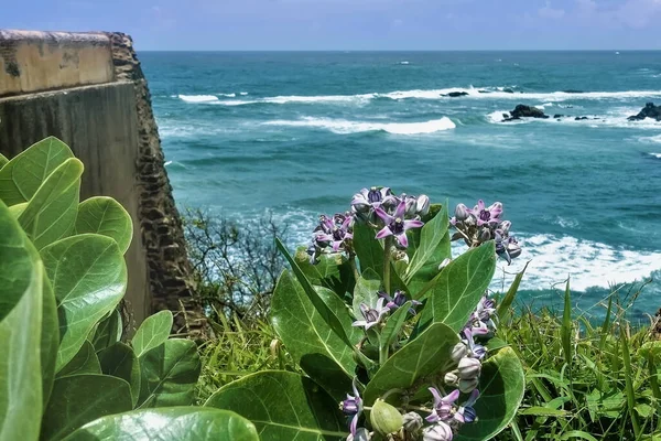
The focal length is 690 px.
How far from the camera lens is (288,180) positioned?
2225 centimetres

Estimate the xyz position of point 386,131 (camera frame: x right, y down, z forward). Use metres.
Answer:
(2.55, -4.06, 31.61)

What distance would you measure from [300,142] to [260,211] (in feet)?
36.2

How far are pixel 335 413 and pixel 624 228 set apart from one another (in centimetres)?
1715

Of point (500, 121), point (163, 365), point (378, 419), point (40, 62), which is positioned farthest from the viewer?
point (500, 121)

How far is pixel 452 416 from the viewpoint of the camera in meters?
0.80

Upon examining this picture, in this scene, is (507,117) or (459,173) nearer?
(459,173)

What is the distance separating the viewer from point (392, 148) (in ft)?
91.8

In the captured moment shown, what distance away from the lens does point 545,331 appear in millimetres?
2193

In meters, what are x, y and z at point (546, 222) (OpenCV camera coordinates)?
(5.37, 0.04, 17.12)

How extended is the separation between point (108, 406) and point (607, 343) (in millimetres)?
1853

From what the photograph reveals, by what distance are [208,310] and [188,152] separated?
2063 cm

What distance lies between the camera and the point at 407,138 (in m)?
30.5

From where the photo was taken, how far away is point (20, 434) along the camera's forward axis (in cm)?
31

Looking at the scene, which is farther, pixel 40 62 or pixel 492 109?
pixel 492 109

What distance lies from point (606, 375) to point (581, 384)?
75 mm

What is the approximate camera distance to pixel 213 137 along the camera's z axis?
29844mm

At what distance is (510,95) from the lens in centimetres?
5138

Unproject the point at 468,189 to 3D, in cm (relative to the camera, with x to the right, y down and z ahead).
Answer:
(431, -98, 2152)

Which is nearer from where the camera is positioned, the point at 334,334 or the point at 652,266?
the point at 334,334

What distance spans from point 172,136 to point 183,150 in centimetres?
411

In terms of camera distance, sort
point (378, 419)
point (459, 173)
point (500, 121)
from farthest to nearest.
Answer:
point (500, 121)
point (459, 173)
point (378, 419)

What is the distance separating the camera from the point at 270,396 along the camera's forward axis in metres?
0.88
